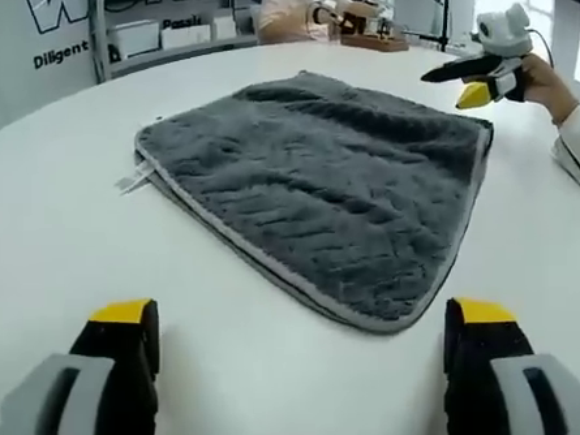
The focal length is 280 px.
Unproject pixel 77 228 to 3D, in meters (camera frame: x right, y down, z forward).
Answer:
(-0.183, 0.016, 0.186)

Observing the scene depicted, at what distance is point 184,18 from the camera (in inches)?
80.49

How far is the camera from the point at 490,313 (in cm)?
8.7

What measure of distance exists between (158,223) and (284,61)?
694 millimetres

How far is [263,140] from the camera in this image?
26.7 centimetres

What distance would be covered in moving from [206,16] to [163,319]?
9.943ft

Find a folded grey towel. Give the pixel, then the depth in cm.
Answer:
(319, 176), 21.7 cm

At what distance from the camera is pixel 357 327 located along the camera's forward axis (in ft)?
0.44

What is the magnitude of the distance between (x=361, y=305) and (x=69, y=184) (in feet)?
1.03

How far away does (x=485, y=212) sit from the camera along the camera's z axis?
0.20 m

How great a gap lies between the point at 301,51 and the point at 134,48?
159.4 centimetres

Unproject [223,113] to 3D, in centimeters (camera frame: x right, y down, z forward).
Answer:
(-8.4, -12.6, 31.7)

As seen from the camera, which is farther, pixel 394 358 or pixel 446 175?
pixel 446 175

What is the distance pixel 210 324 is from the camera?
13.6 centimetres

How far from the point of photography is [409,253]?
157mm

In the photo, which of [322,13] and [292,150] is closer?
[292,150]

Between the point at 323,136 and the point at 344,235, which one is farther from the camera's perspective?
the point at 323,136

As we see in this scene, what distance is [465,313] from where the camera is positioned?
9.2 cm
